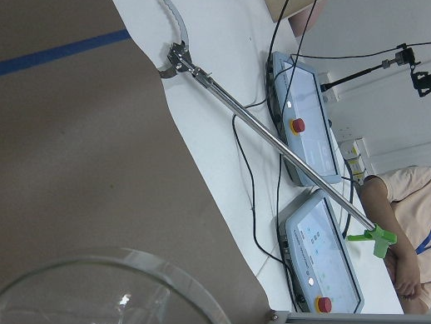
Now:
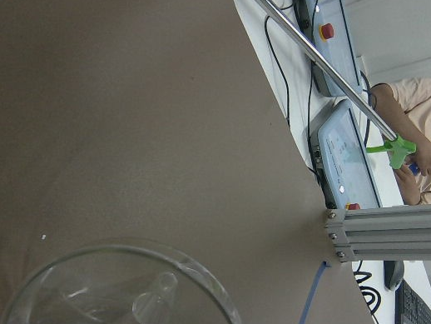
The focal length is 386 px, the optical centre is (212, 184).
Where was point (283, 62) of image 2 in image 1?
[251, 154]
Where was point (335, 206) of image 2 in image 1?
[305, 299]
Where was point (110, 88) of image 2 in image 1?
[7, 202]
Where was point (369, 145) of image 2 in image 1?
[350, 233]
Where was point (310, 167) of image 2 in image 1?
[278, 258]
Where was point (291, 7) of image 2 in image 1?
[264, 102]
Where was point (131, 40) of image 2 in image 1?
[40, 156]
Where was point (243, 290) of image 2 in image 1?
out of view
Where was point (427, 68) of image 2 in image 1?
[427, 153]
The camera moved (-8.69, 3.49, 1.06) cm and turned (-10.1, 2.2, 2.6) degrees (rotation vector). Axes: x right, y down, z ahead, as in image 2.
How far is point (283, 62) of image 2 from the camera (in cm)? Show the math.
Same point in image 1: (251, 154)
Lens distortion: small
With the camera's turn undone = (251, 154) rotated by (10.1, -2.2, -2.6) degrees = (234, 83)
Disparity in x = 234 - 283 = -49 px
Pixels from centre = 234 - 212 = 22 px
Depth = (focal length * move right - pixels from centre * move ahead) / disparity = (386 * (-8.69) - 22 * 1.06) / (-49) = (-3354.34 - 23.32) / (-49) = -3377.66 / (-49) = 68.9 cm
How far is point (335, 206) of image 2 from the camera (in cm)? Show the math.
Same point in image 1: (305, 299)
Lens distortion: small
With the camera's turn undone = (305, 299) rotated by (10.1, -2.2, -2.6) degrees = (290, 224)
Disparity in x = 290 - 335 = -45 px
Pixels from centre = 290 - 212 = 78 px
Depth = (focal length * move right - pixels from centre * move ahead) / disparity = (386 * (-8.69) - 78 * 1.06) / (-45) = (-3354.34 - 82.68) / (-45) = -3437.02 / (-45) = 76.4 cm
